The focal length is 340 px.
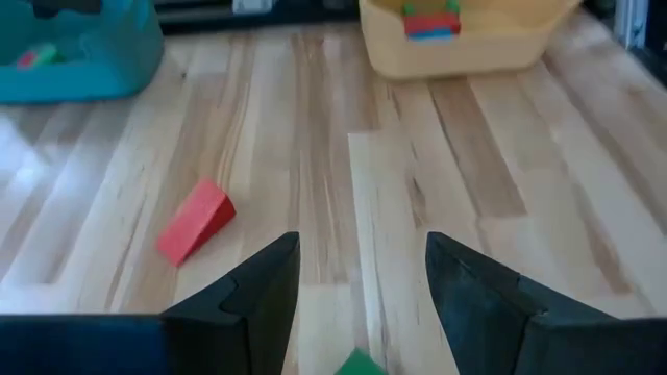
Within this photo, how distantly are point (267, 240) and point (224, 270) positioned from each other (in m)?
0.037

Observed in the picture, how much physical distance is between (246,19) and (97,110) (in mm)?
207

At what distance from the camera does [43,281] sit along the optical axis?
0.247 meters

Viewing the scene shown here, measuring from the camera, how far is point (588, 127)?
1.008 ft

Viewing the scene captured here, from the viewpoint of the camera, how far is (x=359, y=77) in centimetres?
36.7

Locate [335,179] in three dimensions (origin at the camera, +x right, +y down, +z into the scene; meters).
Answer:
(0.000, -0.009, 0.287)

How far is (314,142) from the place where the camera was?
31.4cm

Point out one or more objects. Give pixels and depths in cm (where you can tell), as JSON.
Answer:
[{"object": "red wedge", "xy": [196, 221], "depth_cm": 25.3}, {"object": "green block", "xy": [359, 366]}]

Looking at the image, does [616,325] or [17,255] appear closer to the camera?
[616,325]

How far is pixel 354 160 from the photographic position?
299 millimetres

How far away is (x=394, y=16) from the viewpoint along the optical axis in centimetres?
29.1

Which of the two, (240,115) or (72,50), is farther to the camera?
(72,50)

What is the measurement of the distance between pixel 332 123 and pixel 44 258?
261 mm

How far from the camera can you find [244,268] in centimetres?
7.7

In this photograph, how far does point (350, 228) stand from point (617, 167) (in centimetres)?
23.0

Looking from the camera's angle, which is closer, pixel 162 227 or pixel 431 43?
pixel 162 227

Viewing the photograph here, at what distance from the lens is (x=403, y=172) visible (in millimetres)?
288

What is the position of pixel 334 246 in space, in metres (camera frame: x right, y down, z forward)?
(-0.001, 0.042, 0.252)
